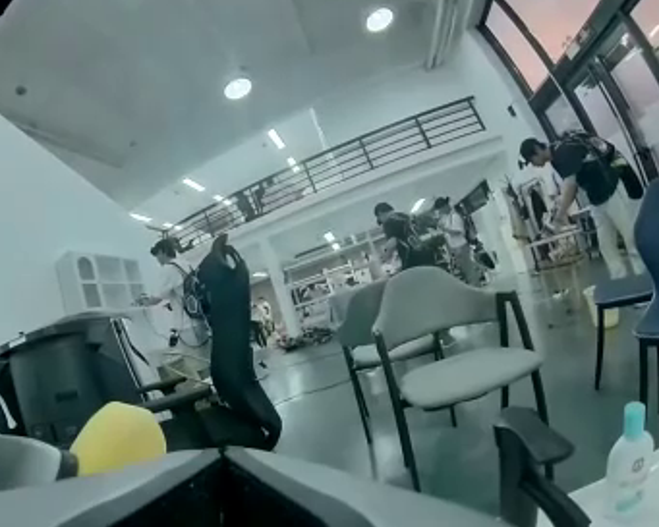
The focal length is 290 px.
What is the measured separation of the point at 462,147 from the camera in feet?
18.215

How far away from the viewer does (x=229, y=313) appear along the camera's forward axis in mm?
932

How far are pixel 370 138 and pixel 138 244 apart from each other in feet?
16.107

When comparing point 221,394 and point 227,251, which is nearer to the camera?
point 221,394

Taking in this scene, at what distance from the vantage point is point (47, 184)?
80.61 inches

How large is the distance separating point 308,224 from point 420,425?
4743 mm

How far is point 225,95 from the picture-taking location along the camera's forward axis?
204.07 inches

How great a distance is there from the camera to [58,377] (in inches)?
30.95

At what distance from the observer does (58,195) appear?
2.163 m

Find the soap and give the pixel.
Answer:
(118, 437)

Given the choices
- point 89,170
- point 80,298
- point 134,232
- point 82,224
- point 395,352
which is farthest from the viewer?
point 89,170

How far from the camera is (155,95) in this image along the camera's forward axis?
445.8 centimetres

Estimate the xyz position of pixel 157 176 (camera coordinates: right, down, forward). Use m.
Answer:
(-3.741, -2.126, 5.762)

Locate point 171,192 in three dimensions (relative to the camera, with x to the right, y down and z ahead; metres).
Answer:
(-3.451, -1.739, 5.876)

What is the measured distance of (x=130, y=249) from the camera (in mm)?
3091

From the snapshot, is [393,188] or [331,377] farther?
[393,188]

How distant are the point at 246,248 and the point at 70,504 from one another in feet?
19.136

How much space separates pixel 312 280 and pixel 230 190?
2.641 m
